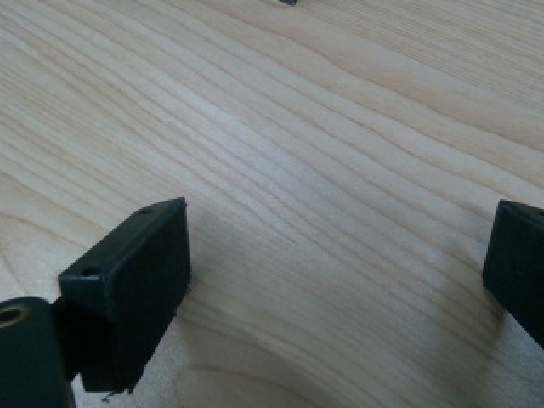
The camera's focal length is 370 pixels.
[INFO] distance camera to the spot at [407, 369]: 9.0 cm
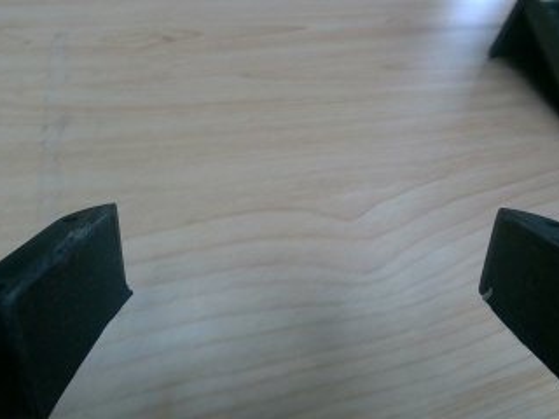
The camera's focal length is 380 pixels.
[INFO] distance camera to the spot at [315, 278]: 14.4 cm
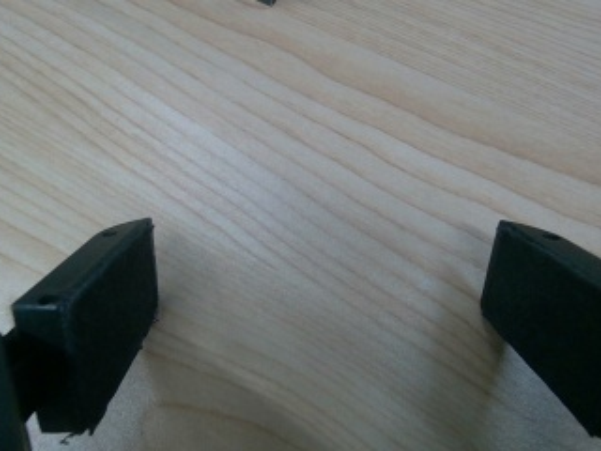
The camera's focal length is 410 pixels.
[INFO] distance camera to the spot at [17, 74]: 13.5 cm
